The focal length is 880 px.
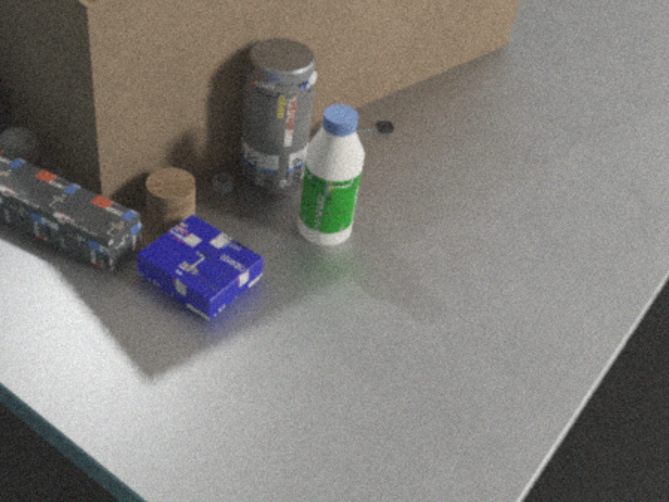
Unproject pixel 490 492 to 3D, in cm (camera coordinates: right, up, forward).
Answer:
(11.7, -18.1, 66.9)

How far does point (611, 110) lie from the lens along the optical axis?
3.512 ft

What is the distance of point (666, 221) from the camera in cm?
92.9

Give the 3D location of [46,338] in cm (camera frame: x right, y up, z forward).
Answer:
(-23.8, -7.3, 72.1)

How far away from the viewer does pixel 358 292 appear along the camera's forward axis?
2.632ft

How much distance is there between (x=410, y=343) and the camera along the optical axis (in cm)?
76.6

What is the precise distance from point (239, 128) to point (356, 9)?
17.5 cm

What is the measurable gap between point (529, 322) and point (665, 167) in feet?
1.044

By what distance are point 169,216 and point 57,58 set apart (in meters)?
0.173

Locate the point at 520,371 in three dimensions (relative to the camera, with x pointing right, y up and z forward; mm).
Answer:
(158, -102, 758)

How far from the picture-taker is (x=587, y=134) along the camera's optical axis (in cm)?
102.8

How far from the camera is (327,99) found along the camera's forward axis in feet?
3.170

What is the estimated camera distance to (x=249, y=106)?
0.833m

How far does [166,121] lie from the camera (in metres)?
0.819

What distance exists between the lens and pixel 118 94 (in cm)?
76.0
